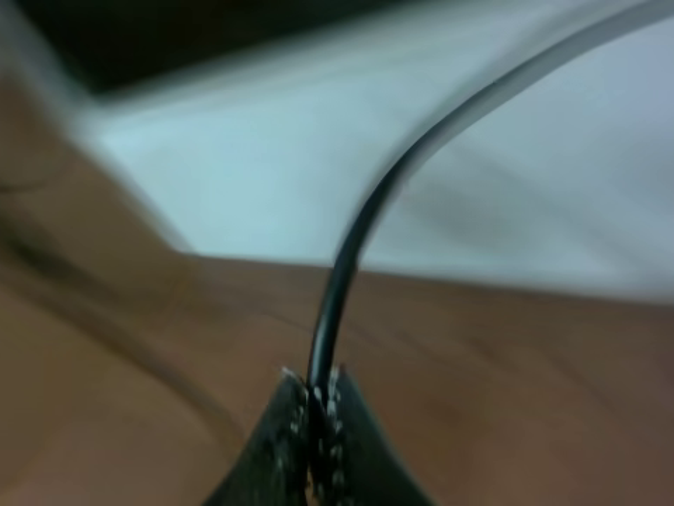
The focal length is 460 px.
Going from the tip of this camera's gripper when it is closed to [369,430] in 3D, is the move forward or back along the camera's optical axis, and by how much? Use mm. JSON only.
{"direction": "back", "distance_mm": 24}

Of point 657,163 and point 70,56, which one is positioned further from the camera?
point 70,56

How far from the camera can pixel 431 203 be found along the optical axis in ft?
1.95

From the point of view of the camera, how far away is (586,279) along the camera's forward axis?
584 millimetres

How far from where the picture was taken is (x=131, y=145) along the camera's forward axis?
2.593 feet

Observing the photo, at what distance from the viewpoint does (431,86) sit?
1.544ft

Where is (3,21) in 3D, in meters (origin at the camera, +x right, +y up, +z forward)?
(-0.576, 0.400, 0.743)

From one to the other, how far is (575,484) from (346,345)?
1.081 ft

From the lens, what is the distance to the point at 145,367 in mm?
847

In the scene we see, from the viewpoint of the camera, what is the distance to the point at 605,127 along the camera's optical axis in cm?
43.2

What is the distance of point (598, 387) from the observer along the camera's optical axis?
50.4cm

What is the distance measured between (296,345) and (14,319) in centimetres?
52.1

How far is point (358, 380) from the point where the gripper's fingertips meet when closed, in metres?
0.56

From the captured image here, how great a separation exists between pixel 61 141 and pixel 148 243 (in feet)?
0.89

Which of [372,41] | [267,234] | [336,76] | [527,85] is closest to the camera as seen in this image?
[527,85]

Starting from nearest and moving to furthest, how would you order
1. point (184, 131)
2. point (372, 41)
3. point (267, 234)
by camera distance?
point (372, 41)
point (184, 131)
point (267, 234)

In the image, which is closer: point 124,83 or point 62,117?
point 124,83

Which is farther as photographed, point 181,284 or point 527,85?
point 181,284

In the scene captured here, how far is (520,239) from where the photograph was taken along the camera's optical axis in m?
0.58

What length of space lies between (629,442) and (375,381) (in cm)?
28.4

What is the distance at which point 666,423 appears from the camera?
458 millimetres

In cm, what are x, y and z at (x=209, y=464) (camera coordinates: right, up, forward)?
(-18.2, -30.2, 63.9)

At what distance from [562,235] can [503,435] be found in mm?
237

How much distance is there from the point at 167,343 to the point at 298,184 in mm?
430

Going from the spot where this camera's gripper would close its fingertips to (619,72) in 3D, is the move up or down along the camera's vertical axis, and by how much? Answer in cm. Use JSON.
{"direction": "up", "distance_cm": 18.6}

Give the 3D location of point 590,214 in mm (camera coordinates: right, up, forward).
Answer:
(274, 42, 510)

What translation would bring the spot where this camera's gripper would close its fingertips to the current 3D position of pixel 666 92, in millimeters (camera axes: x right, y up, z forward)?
(278, 168, 296)
